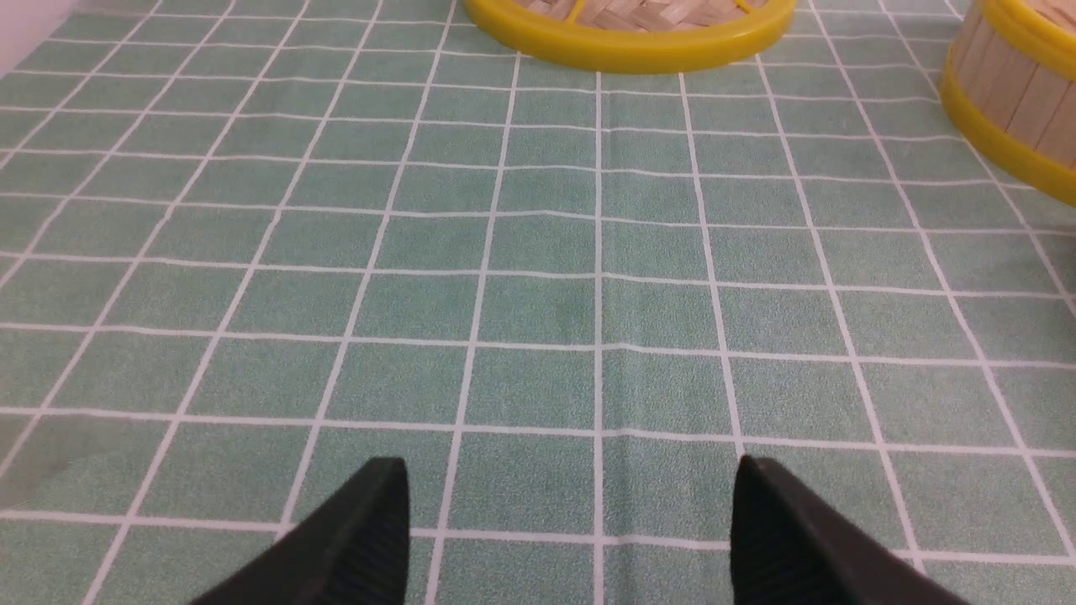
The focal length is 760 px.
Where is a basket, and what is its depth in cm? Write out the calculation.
Location: (618, 36)
Opposite edges: (493, 36), (780, 36)
Apparent size = 780 - 493 = 287 px
Real size: about 18.1 cm
Distance = focal length * real size / apparent size = 760 * 18.1 / 287 = 47.9 cm
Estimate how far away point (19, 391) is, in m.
0.278
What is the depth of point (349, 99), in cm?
42.8
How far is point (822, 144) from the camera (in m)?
0.407
